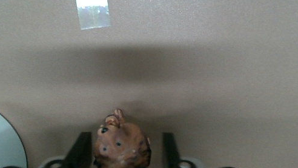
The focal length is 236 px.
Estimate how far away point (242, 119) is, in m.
0.192
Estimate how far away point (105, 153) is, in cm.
12.5
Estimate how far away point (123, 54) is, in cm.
18.5
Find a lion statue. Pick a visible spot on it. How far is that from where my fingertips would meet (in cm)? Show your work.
Where the fingertips would meet: at (126, 145), depth ≈ 16.4 cm
Lion statue: at (120, 154), depth ≈ 12.3 cm
Ahead = object depth - fingertip depth = 12.3 - 16.4 = -4.1 cm
Right of the fingertips ≈ 0.0 cm
Down from the fingertips ≈ -1.0 cm
Distance = sqrt(ahead^2 + right^2 + down^2) = sqrt((-4.1)^2 + 0.0^2 + (-1.0)^2) = 4.2 cm
